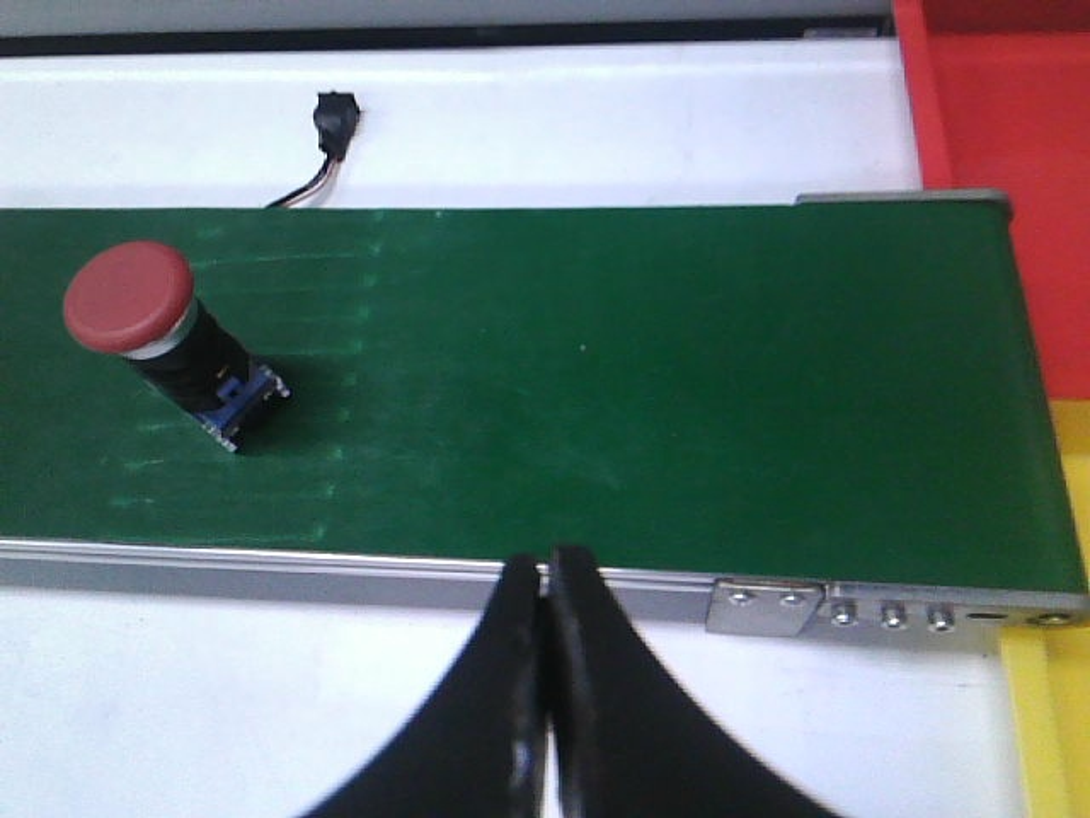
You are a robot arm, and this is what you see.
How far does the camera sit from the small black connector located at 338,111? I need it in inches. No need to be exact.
18

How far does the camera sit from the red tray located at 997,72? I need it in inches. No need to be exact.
17

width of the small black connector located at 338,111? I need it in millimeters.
22

